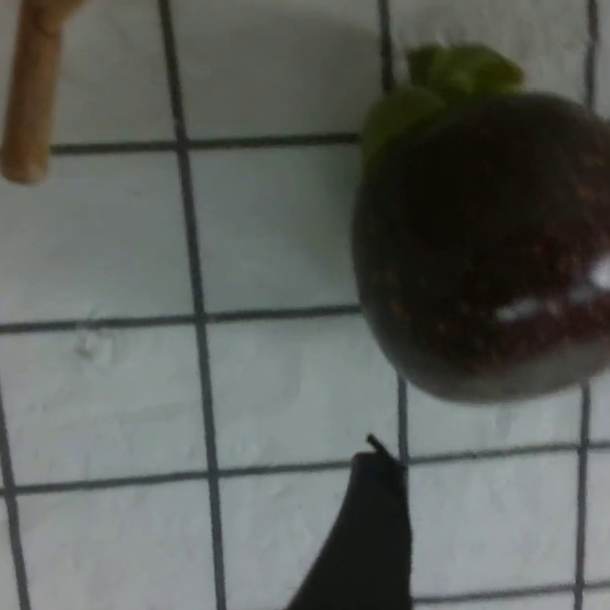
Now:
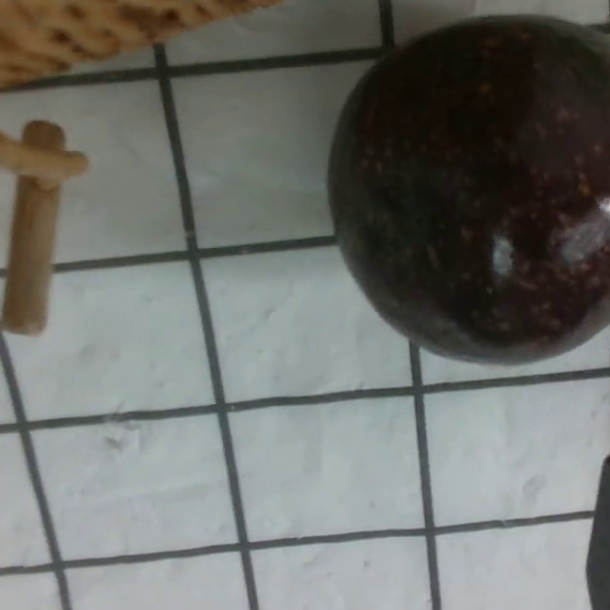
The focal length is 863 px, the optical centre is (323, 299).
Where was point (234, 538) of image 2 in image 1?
[203, 465]
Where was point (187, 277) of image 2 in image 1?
[173, 171]
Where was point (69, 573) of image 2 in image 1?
[21, 499]
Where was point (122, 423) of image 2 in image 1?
[94, 331]
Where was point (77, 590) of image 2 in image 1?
[27, 519]
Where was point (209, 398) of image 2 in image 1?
[188, 307]
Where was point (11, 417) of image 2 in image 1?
out of view
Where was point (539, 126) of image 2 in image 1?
moved
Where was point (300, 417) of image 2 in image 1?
[280, 331]
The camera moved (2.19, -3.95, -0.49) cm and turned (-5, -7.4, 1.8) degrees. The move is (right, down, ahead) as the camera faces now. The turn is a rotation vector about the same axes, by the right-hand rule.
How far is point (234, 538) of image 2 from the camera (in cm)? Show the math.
Match in image 1: (203, 465)
Lens distortion: small
Corrected for the turn = (203, 465) rotated by (5, 7.4, -1.8) degrees = (320, 389)
Parallax in y = 389 - 538 = -149 px
Pixels from centre = 389 - 299 = 90 px
Depth = (focal length * move down - pixels from centre * move ahead) / parallax = (863 * (-3.95) - 90 * (-0.49)) / (-149) = (-3408.85 - (-44.1)) / (-149) = -3364.75 / (-149) = 22.6 cm
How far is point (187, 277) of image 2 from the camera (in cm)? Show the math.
Match in image 1: (173, 171)
Lens distortion: small
Corrected for the turn = (173, 171) rotated by (5, 7.4, -1.8) degrees = (279, 98)
Parallax in y = 98 - 277 = -179 px
Pixels from centre = 98 - 299 = -201 px
Depth = (focal length * move down - pixels from centre * move ahead) / parallax = (863 * (-3.95) - (-201) * (-0.49)) / (-179) = (-3408.85 - 98.49) / (-179) = -3507.34 / (-179) = 19.6 cm
